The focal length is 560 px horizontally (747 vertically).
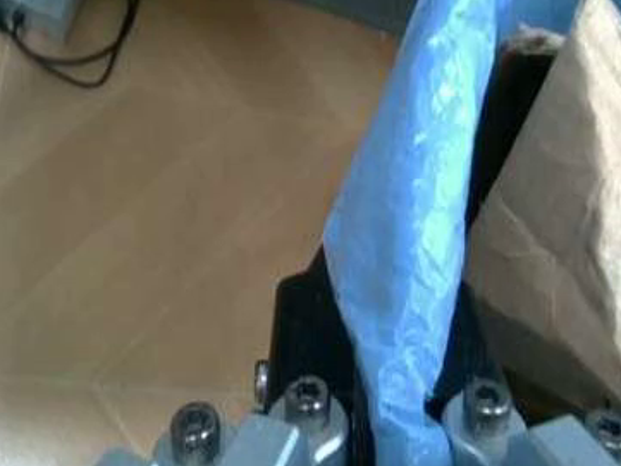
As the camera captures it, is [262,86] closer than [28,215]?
No

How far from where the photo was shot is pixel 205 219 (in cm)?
91.4

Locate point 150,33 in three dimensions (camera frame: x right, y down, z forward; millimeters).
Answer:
(-280, -263, 1002)

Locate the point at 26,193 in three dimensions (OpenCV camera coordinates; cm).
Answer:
(-43.1, -4.4, 85.9)

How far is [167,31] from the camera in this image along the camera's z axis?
101.0cm

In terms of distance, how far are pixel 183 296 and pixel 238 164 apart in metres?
0.202

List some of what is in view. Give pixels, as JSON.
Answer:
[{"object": "light-blue bag", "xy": [436, 245]}]

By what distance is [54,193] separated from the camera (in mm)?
870

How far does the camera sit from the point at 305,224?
0.952 m

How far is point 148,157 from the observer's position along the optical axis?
0.927m

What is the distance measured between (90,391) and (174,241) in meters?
0.211

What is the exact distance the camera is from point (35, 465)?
74.2cm

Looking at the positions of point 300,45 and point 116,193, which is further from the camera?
point 300,45

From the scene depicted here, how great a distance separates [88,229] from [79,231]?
1.2cm

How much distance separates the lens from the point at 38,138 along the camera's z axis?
89.1 centimetres

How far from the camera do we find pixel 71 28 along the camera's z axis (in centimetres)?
96.7

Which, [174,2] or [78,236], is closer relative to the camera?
[78,236]

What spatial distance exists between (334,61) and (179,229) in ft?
1.292
